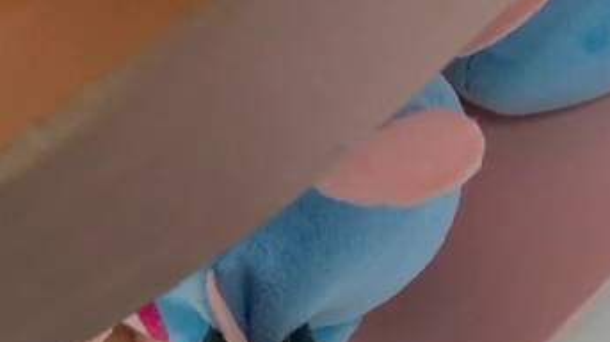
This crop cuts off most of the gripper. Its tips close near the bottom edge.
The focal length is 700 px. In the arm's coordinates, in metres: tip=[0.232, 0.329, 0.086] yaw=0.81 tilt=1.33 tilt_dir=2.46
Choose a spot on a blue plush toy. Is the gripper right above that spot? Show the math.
Blue plush toy: pixel (337, 269)
Spot straight below the gripper: (265, 326)
Gap right in the picture ≈ 0.021 m
Gap up in the picture ≈ 0.001 m
Picture right, in the arm's axes = (cos(yaw), sin(yaw)) = (cos(0.81), sin(0.81)) = (0.689, 0.724)
Picture up, in the arm's axes = (-sin(yaw), cos(yaw)) = (-0.724, 0.689)
Move = gap right × picture right + gap up × picture up = 0.021 × (0.689, 0.724) + 0.001 × (-0.724, 0.689) = (0.014, 0.016) m
Goal = tip + move = (0.232, 0.329) + (0.014, 0.016) = (0.246, 0.345) m
Distance to move = √(0.014² + 0.016²) = 0.021 m
Lined up (within 0.02 m)? 0.021 ≥ 0.02, so no
